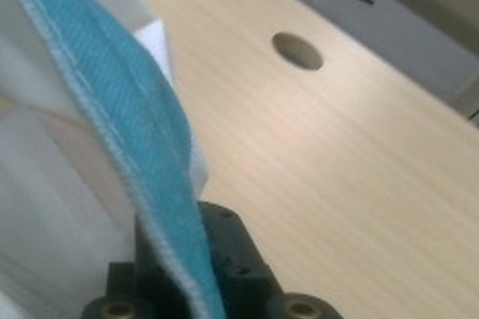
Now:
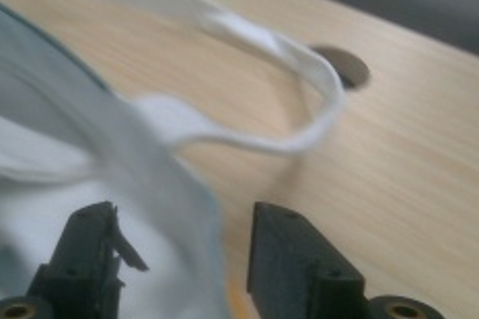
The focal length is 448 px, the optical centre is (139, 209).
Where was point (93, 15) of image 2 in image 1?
out of view
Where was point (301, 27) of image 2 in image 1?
[280, 17]
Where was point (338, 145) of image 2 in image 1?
[295, 106]
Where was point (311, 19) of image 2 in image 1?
[288, 13]
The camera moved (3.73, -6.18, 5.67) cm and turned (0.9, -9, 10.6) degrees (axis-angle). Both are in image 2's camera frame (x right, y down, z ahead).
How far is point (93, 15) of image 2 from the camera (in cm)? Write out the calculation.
Same point in image 1: out of view, so can't triangulate
Estimated depth ≈ 34.0 cm
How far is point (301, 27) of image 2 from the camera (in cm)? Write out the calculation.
Same point in image 1: (280, 17)
Lens distortion: small
With the camera's turn undone = (280, 17) rotated by (-0.9, 9, -10.6) degrees = (320, -16)
Shift in y = -16 - 27 = -43 px
Pixels from centre = -16 - 209 = -225 px
Depth = (focal length * move down - pixels from centre * move ahead) / shift = (448 * (-6.18) - (-225) * 5.67) / (-43) = (-2768.64 - (-1275.75)) / (-43) = -1492.89 / (-43) = 34.7 cm
